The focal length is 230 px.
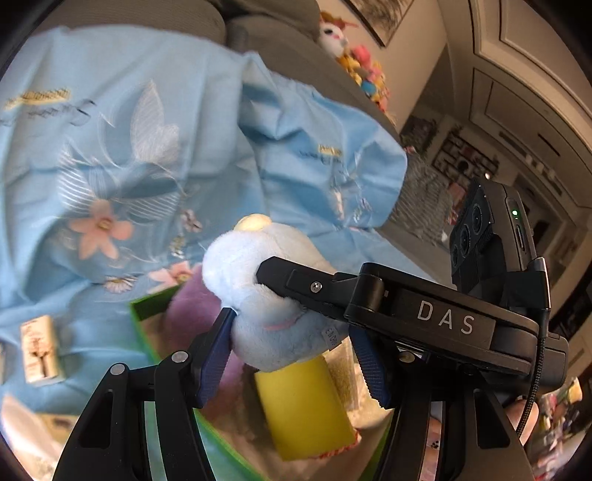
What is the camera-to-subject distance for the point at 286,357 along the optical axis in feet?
0.336

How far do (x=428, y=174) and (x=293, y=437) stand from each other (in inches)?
56.16

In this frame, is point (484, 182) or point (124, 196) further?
point (124, 196)

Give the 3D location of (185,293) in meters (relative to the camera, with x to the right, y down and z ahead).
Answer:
(-0.108, 0.041, 0.208)

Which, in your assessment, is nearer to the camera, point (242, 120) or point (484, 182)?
point (484, 182)

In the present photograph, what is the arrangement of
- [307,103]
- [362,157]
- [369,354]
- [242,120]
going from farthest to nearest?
[362,157] → [307,103] → [242,120] → [369,354]

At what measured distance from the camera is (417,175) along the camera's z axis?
1.144 m

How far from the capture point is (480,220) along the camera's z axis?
0.098m

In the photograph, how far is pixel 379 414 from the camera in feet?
0.625

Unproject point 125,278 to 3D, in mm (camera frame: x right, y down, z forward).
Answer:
(-236, 36, 257)

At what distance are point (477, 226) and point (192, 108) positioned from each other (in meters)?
0.298

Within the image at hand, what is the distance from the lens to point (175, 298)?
0.678ft

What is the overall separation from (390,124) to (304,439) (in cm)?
147.3

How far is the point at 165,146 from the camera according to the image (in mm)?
203

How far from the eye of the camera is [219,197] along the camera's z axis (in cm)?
34.0

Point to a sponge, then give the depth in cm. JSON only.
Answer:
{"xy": [303, 403], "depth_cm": 15.9}

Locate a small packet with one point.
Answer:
(39, 348)

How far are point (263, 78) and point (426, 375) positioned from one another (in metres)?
0.425

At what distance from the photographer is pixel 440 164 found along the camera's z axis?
131.55 inches

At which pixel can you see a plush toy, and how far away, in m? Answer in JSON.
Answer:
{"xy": [266, 296], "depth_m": 0.099}
